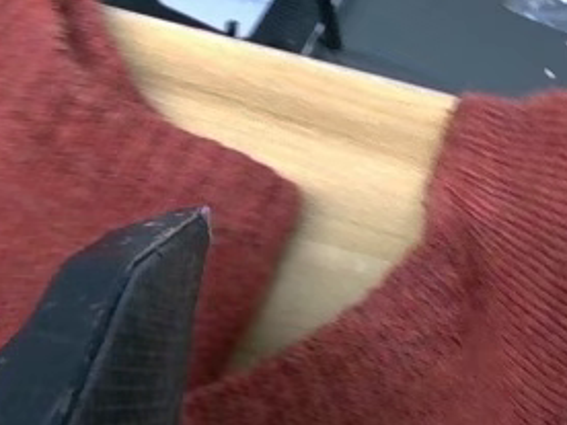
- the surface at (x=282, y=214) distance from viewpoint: 130 mm
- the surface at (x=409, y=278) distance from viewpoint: 121 mm
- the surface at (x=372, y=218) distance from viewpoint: 134 mm
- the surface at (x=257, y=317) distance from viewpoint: 127 mm
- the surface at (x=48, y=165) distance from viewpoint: 126 mm
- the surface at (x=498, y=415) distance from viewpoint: 115 mm
